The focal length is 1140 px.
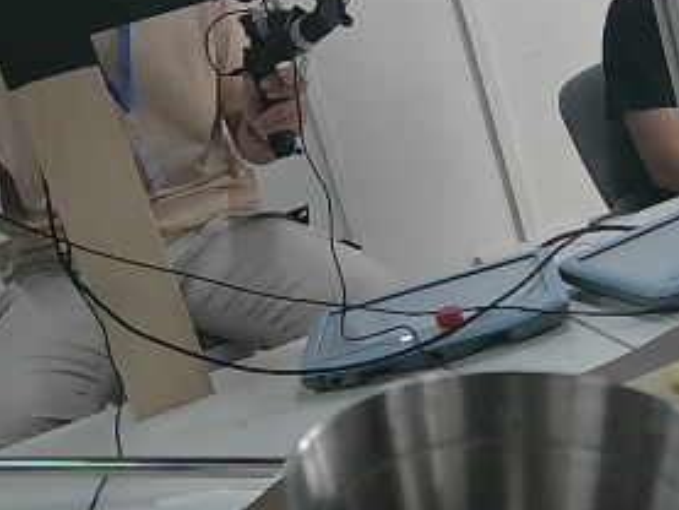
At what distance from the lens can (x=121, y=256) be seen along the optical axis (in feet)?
4.222

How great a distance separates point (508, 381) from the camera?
9.32 inches

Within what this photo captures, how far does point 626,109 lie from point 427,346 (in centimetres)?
86.8

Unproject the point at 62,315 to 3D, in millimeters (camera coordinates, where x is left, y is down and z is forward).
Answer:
(368, 80, 1555)

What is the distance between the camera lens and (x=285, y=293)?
1563 mm

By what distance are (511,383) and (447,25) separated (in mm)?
2569

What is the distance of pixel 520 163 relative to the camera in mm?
2826

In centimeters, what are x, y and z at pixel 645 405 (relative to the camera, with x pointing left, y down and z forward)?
(-6.1, 3.0, 22.5)

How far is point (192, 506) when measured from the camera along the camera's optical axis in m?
0.927

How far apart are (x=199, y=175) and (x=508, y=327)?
74.0 centimetres

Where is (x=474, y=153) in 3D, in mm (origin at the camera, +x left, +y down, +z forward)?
(-333, -251, 2795)

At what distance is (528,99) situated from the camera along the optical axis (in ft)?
9.217

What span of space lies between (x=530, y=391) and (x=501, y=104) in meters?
2.610

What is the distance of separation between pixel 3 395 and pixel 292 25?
1.916 ft

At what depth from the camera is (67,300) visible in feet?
5.201

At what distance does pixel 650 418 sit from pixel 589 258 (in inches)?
42.44

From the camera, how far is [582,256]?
1291 millimetres

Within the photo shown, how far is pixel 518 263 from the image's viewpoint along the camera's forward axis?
1348 millimetres
